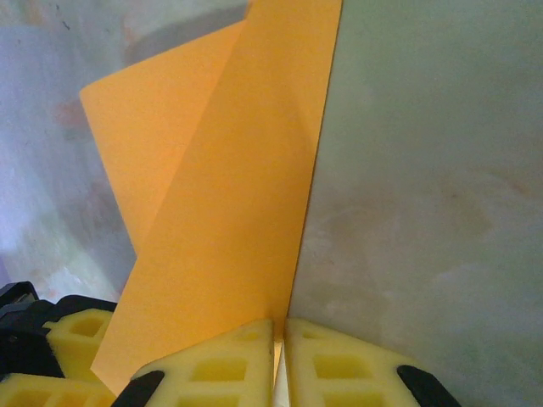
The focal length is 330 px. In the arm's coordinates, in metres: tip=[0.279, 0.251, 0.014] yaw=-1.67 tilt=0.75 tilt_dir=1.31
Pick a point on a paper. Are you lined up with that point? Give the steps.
Paper: at (214, 270)
Spot straight below the gripper: (286, 327)
Gap right in the picture ≈ -0.016 m
Gap up in the picture ≈ 0.019 m
Picture right, in the arm's axes = (cos(yaw), sin(yaw)) = (cos(-1.67), sin(-1.67)) = (-0.099, -0.995)
Picture up, in the arm's axes = (-sin(yaw), cos(yaw)) = (0.995, -0.099)
Move = gap right * picture right + gap up * picture up = -0.016 * (-0.099, -0.995) + 0.019 * (0.995, -0.099) = (0.020, 0.014) m
Goal = tip + move = (0.279, 0.251) + (0.020, 0.014) = (0.299, 0.265) m
Length of the move = sqrt(0.020^2 + 0.014^2) = 0.024 m
Lined up (within 0.02 m)? 0.024 >= 0.02, so no
